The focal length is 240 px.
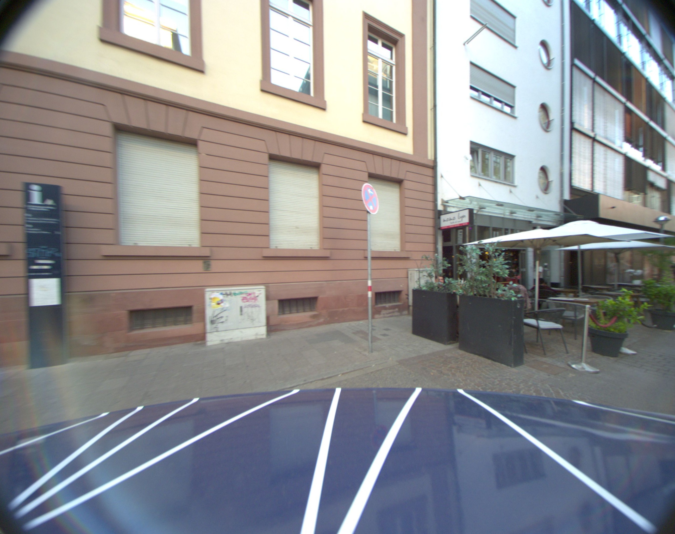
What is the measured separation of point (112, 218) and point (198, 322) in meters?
2.42

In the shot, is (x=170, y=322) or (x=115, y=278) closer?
(x=115, y=278)

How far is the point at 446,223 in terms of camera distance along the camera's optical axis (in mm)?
7481

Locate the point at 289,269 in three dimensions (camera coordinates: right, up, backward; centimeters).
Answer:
(-114, 0, -554)

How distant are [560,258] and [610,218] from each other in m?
2.71

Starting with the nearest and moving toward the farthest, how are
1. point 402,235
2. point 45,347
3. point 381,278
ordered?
point 45,347
point 381,278
point 402,235

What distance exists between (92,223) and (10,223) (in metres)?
0.92

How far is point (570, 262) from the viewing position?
11.7 metres

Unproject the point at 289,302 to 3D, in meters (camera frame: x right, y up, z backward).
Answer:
(-1.15, -0.76, -5.49)

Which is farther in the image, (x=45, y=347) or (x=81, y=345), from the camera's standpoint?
(x=81, y=345)

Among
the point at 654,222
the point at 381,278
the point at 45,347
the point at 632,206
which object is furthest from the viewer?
the point at 632,206

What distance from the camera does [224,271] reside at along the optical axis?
16.3 feet

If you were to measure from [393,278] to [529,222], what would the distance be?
25.6 feet

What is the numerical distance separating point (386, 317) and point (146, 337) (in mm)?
5515

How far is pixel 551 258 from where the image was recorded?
1165cm

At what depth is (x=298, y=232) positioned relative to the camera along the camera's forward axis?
234 inches

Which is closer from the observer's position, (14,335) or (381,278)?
(14,335)

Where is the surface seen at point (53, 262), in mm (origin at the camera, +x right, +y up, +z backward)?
(-4386, 102, -3639)

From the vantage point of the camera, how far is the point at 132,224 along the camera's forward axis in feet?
14.7

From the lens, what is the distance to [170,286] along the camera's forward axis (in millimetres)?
4533

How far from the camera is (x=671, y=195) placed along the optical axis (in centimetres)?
1930

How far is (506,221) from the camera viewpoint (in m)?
9.47

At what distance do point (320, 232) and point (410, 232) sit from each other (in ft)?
9.41
